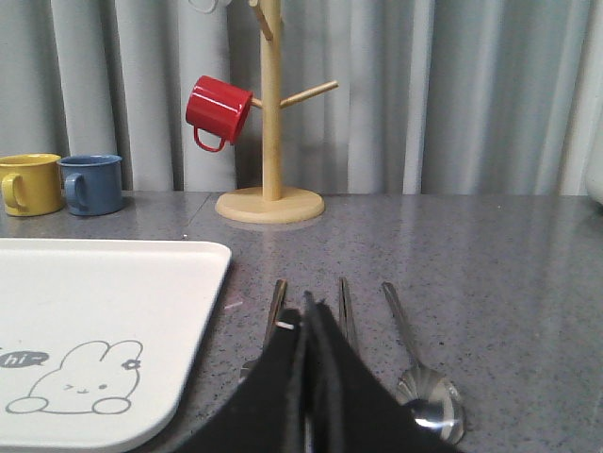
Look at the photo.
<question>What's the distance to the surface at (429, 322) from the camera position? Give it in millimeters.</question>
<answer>353 mm</answer>
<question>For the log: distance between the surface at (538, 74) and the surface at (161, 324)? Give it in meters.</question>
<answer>0.638 m</answer>
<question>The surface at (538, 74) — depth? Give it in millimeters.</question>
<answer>688 mm</answer>
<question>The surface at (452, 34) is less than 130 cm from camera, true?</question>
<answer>yes</answer>
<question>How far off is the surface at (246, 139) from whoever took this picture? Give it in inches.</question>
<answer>28.2 in</answer>
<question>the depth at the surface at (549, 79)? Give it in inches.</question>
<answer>27.2 in</answer>
